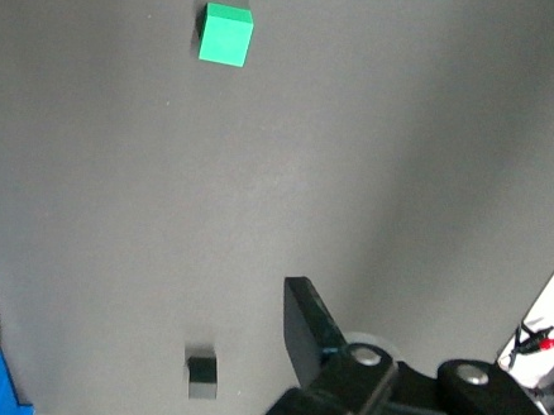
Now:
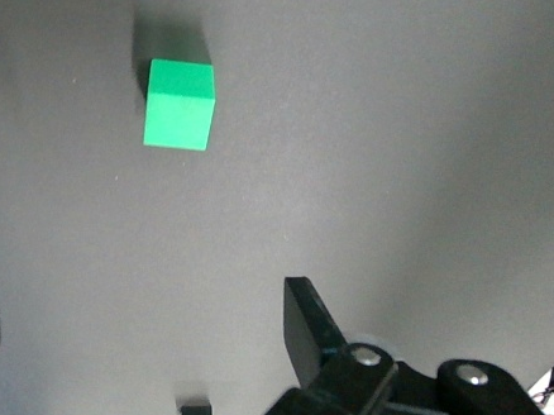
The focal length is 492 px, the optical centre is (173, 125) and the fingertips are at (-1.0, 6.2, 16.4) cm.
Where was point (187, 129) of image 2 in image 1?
[230, 47]
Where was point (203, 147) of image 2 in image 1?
[241, 64]
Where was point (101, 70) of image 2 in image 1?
[170, 9]
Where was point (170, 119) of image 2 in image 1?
[218, 38]
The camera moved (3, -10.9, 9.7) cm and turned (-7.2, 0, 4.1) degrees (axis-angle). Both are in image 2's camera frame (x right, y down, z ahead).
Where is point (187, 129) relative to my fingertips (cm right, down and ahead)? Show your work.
Match in image 1: (230, 47)
Lens distortion: small
Without the rotation = (230, 47) rotated by (7.2, 0, -4.1) degrees = (224, -22)
Shift in y = -22 - 129 = -151 px
Pixels from centre = -22 - 125 = -147 px
Depth = (focal length · move down - pixels from centre · move ahead) / shift = (492 · (-10.9) - (-147) · 9.7) / (-151) = (-5362.8 - (-1425.9)) / (-151) = -3936.9 / (-151) = 26.1 cm
Right of the camera = (x - centre x) · depth / focal length = (187 - 173) · 26.1 / 492 = 0.7 cm
Down from the camera = (y - centre y) · depth / focal length = (129 - 125) · 26.1 / 492 = 0.2 cm
From the fingertips = (right, down, depth) - fingertips = (0.7, 0.2, 26.1) - (-1.0, 6.2, 16.4) = (1.7, -6.0, 9.7) cm
Between the fingers? no
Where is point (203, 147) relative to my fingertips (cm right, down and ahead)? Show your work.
Match in image 1: (241, 64)
Lens distortion: small
Without the rotation = (241, 64) rotated by (7.2, 0, -4.1) degrees = (236, -5)
Shift in y = -5 - 147 = -152 px
Pixels from centre = -5 - 125 = -130 px
Depth = (focal length · move down - pixels from centre · move ahead) / shift = (492 · (-10.9) - (-130) · 9.7) / (-152) = (-5362.8 - (-1261)) / (-152) = -4101.8 / (-152) = 27.0 cm
Right of the camera = (x - centre x) · depth / focal length = (203 - 173) · 27.0 / 492 = 1.6 cm
Down from the camera = (y - centre y) · depth / focal length = (147 - 125) · 27.0 / 492 = 1.2 cm
From the fingertips = (right, down, depth) - fingertips = (1.6, 1.2, 27.0) - (-1.0, 6.2, 16.4) = (2.6, -5.0, 10.6) cm
Between the fingers? no
